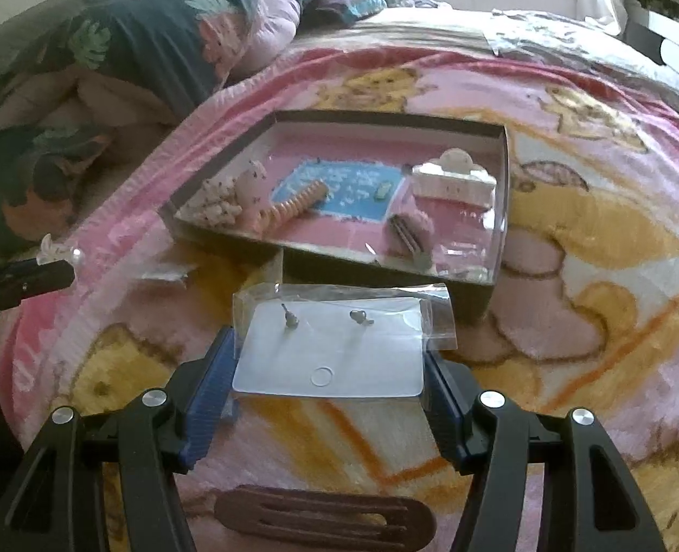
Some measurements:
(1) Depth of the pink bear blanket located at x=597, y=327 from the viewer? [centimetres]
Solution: 18.5
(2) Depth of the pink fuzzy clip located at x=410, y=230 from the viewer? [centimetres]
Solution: 23.3
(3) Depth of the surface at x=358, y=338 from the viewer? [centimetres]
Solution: 11.3
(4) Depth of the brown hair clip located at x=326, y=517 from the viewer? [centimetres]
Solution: 13.4
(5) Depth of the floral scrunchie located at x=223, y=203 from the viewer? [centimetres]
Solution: 29.2
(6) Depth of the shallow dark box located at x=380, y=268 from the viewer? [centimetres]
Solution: 20.3
